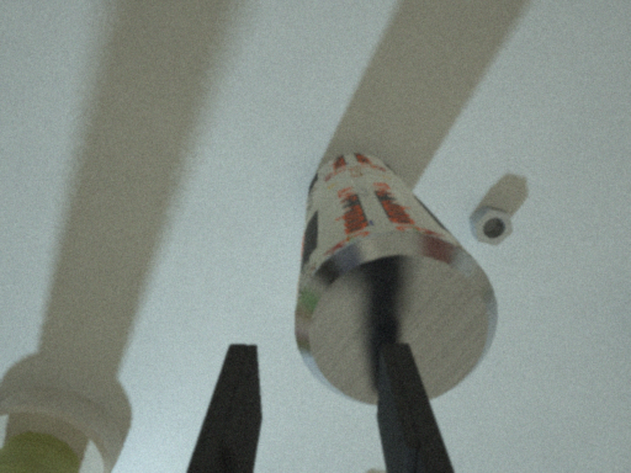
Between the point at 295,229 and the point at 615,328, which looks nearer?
the point at 295,229

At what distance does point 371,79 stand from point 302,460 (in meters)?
0.27

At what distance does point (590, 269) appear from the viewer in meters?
0.24

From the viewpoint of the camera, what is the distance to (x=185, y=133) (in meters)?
0.21

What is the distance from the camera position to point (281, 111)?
21.1 centimetres

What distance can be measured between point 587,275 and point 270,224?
19.3 cm

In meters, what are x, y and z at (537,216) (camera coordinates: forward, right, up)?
(0.229, 0.128, 0.012)

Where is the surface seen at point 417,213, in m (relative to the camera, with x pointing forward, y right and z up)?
(0.114, 0.029, 0.006)

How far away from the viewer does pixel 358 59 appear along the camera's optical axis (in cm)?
20.2

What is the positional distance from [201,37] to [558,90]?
0.18 metres

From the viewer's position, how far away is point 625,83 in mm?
205

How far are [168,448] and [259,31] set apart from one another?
0.29 meters

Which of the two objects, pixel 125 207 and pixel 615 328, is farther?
pixel 615 328

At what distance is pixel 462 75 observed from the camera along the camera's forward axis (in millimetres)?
204

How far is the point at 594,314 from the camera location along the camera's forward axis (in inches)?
9.90

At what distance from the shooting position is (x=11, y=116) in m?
0.21
